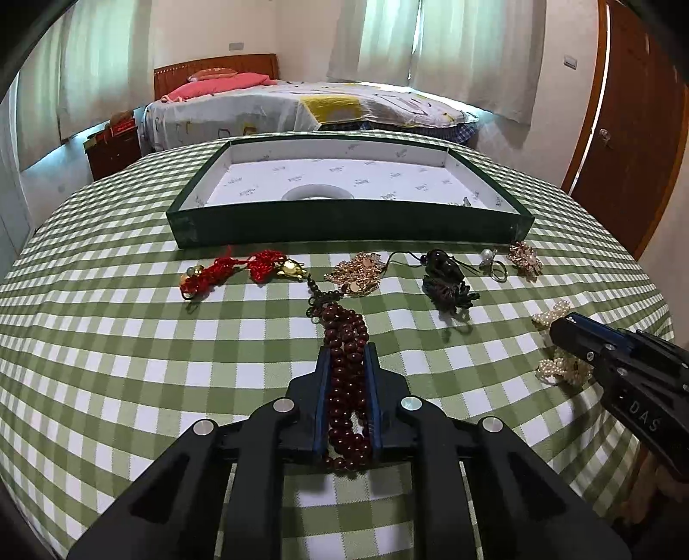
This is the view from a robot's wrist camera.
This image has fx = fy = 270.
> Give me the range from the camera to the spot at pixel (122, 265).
16.4 cm.
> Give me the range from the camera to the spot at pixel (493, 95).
113.9 cm.
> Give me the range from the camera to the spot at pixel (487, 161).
46.5 cm.
